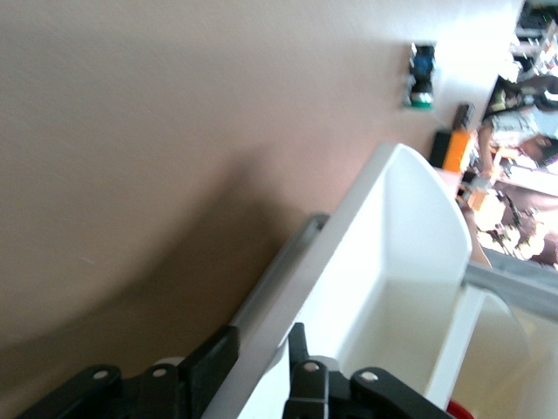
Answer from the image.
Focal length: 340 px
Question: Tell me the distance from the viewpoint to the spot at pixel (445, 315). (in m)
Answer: 0.258 meters, roughly.

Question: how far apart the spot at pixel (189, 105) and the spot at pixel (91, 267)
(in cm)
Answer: I'd say 9.2 centimeters.

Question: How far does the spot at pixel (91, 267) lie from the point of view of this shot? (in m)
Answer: Close to 0.158 meters.

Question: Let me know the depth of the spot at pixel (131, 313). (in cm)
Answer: Approximately 18.7 centimeters.

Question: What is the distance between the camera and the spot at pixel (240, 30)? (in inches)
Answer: 7.2 inches, roughly.

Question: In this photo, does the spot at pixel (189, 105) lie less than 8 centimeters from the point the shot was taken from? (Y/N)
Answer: N

